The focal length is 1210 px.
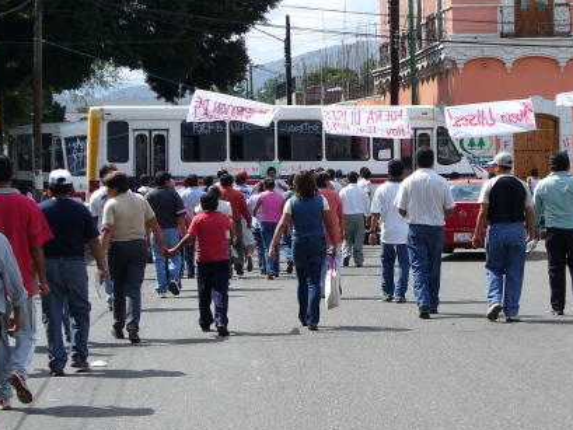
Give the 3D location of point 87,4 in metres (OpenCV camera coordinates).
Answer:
(-5.95, -6.29, 36.24)

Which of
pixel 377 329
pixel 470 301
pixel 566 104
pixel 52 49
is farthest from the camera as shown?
pixel 52 49

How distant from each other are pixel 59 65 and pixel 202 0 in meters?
4.98

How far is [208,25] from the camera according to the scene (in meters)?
39.5

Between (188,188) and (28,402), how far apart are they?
1165 centimetres

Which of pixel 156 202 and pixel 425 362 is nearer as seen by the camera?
pixel 425 362

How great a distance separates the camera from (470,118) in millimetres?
30252

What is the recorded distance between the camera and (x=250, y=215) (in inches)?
749

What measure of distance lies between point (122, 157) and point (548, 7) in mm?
13836

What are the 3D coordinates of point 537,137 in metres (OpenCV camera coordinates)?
(7.74, -2.37, 36.94)

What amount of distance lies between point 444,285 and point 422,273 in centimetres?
461

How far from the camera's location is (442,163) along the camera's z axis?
32316 mm

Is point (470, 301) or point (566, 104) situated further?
point (566, 104)

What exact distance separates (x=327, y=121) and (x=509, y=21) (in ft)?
27.4

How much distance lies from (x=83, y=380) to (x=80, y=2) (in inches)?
1070

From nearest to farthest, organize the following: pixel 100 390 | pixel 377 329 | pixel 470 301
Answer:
pixel 100 390 → pixel 377 329 → pixel 470 301

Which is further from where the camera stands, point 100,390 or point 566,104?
point 566,104

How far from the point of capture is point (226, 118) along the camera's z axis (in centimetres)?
3043

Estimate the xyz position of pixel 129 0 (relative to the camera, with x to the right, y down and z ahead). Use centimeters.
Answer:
(-484, -662, 3734)

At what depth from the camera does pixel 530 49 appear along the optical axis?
120ft

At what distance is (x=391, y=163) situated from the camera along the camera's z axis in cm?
1536

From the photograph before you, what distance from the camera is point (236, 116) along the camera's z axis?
100 ft

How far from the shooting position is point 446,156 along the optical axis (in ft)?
106
